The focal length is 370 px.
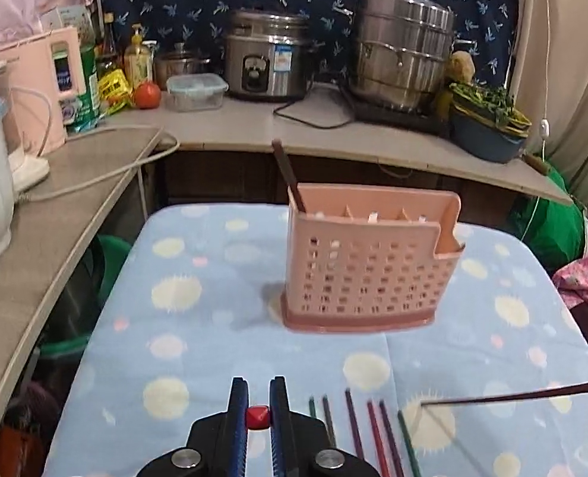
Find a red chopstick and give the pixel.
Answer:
(258, 416)

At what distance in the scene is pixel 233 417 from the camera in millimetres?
85

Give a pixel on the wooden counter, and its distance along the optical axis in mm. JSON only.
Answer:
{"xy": [20, 293], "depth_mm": 303}

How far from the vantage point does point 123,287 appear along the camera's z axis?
41.9 cm

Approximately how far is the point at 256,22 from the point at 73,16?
599mm

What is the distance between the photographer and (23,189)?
1.501 feet

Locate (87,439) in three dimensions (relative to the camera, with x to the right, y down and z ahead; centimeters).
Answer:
(-18.7, 17.8, 25.5)

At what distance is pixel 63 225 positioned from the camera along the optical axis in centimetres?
40.5

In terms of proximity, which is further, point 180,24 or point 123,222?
point 180,24

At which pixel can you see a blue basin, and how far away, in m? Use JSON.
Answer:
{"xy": [489, 133], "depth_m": 0.811}

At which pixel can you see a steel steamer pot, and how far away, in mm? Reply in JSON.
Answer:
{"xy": [403, 56], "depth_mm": 813}

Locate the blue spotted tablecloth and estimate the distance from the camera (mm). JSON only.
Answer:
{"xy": [198, 323], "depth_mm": 385}

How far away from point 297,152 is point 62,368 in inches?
23.80

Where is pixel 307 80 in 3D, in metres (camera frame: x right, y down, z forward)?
(0.048, -0.473, 1.024)

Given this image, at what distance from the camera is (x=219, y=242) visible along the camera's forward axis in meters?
0.509

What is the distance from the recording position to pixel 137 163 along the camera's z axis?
548 mm

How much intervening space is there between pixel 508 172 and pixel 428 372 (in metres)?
0.722

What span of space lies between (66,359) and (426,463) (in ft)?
1.837

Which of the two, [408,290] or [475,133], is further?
[475,133]

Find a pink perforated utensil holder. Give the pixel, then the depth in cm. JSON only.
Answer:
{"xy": [370, 264], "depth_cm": 34.4}

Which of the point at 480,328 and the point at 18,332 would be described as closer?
the point at 18,332

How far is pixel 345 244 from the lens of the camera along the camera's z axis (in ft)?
1.075

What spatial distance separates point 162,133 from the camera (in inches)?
27.57
